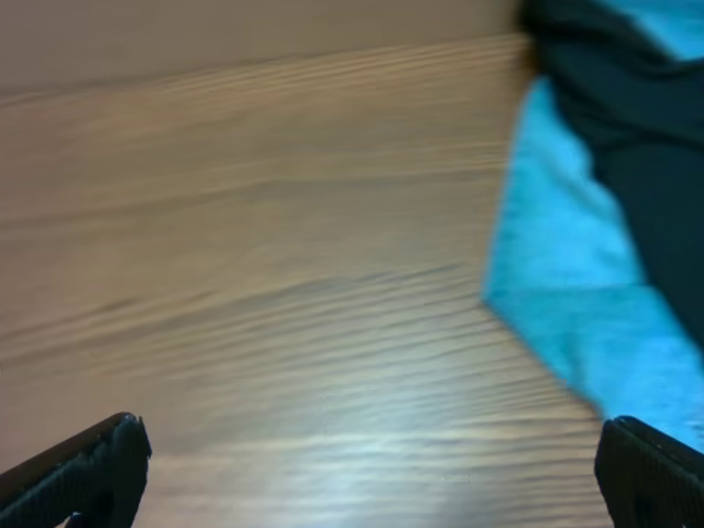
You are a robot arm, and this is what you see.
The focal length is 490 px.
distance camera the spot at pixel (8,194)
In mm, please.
460

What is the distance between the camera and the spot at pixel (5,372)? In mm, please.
381

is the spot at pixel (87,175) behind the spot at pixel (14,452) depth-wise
yep

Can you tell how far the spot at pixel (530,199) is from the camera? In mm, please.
393

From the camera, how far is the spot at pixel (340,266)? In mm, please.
391

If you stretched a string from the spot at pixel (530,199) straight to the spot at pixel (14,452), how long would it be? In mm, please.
433

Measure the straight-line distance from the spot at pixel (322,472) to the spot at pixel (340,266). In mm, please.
153

